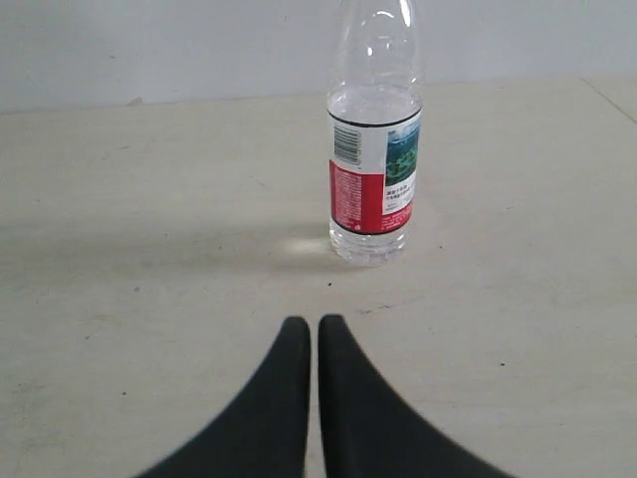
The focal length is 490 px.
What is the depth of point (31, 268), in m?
0.409
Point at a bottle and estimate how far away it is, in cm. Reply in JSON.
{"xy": [375, 169], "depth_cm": 32.8}
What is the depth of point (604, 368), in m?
0.308
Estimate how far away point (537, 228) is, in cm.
41.8
